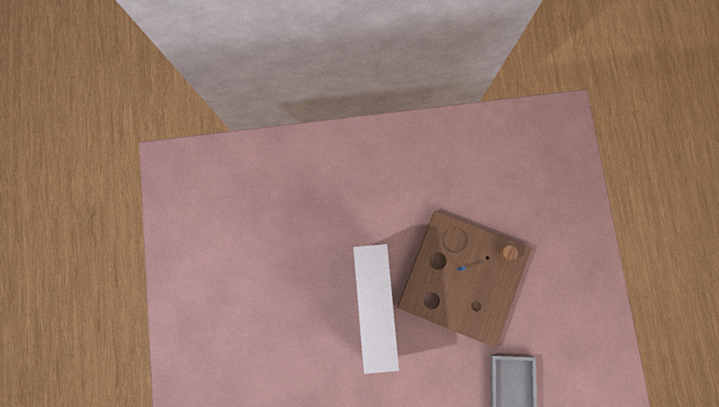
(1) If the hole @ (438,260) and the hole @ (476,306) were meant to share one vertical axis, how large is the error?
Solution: Around 8.4 cm
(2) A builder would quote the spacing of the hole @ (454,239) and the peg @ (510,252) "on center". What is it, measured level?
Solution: Around 7.8 cm
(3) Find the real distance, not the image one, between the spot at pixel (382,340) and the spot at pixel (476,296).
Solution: Around 17.8 cm
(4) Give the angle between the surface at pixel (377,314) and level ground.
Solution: Around 0°
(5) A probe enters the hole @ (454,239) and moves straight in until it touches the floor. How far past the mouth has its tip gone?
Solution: Around 0.4 cm
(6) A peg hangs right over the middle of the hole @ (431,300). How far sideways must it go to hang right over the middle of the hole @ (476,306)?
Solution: Around 6.4 cm
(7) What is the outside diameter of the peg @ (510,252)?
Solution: Around 2.1 cm
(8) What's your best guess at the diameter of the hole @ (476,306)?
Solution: Around 1.4 cm
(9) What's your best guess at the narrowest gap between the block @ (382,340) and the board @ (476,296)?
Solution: Around 1.1 cm
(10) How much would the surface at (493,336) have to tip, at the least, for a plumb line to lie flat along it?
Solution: Around 90°
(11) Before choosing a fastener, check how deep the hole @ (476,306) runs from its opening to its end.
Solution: Around 0.7 cm
